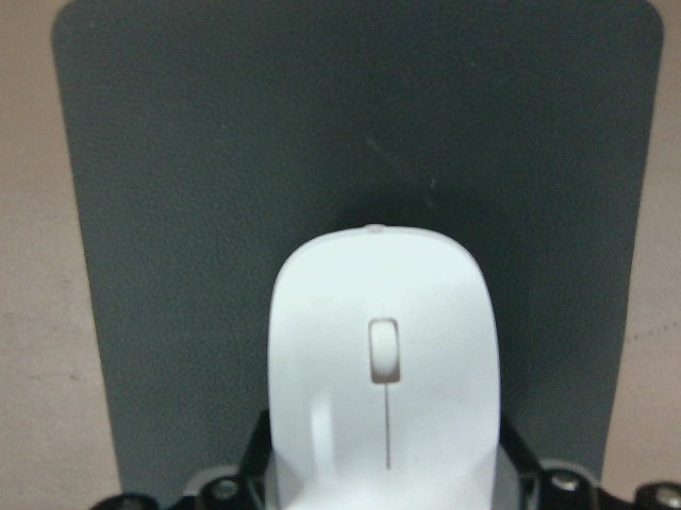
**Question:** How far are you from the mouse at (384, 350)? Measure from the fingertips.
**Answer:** It's 51 millimeters.

